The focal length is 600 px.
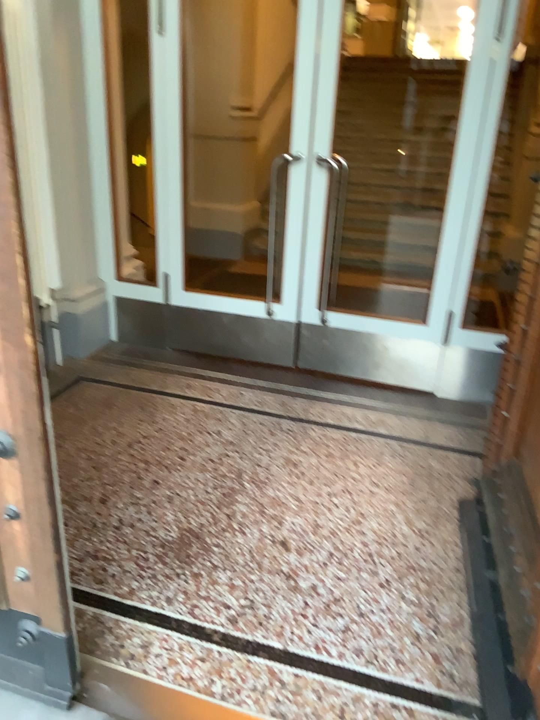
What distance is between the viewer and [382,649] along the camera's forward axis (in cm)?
181

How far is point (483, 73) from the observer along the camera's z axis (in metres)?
2.82

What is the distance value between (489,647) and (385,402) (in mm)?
1699

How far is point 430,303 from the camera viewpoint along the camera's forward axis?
3270mm

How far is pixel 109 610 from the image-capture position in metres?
1.90

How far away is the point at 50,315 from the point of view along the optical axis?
11.4 ft

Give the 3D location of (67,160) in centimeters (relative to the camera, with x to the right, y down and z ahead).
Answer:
(-114, -109, 338)

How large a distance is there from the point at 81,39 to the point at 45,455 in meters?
2.82

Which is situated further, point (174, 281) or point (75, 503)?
point (174, 281)

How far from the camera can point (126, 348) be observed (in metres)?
3.87

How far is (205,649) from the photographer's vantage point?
70.0 inches

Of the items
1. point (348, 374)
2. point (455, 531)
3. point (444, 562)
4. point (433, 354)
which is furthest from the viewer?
point (348, 374)

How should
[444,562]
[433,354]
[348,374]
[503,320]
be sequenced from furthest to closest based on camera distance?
1. [348,374]
2. [433,354]
3. [503,320]
4. [444,562]

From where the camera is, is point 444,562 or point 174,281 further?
point 174,281

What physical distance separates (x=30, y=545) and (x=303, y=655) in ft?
2.88

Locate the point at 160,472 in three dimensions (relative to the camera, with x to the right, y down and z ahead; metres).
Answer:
(-0.48, 0.53, 2.62)

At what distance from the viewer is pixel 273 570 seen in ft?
6.88

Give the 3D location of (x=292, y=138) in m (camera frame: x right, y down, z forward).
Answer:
(0.13, -1.16, 3.24)

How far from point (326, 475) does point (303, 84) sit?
1990 millimetres

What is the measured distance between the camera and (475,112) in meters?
2.88

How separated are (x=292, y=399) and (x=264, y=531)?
1.11 meters

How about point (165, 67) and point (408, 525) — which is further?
point (165, 67)

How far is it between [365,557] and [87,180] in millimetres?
2661
